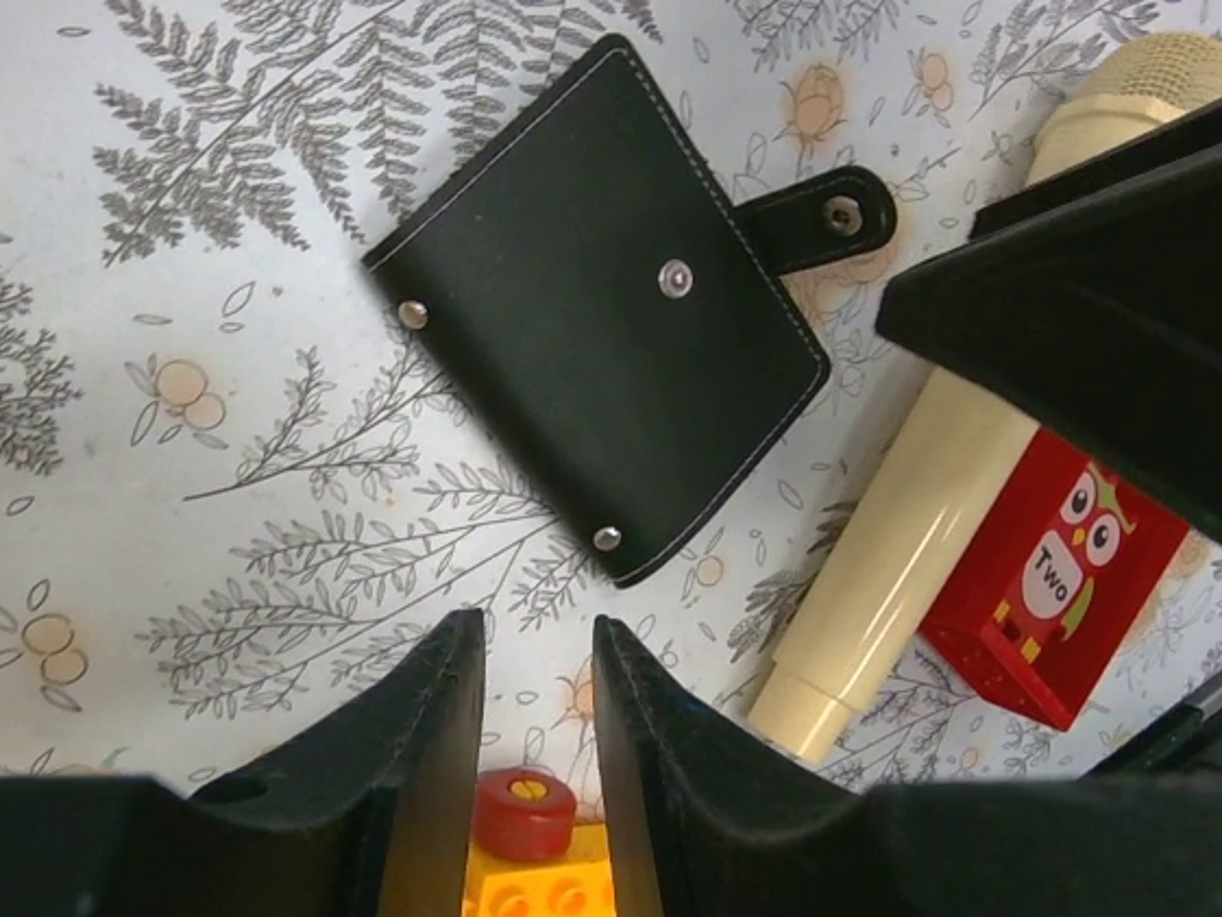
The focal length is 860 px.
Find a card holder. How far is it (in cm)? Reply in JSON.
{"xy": [589, 284], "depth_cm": 19.8}
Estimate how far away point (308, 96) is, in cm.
18.2
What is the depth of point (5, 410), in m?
0.17
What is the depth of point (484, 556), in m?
0.22
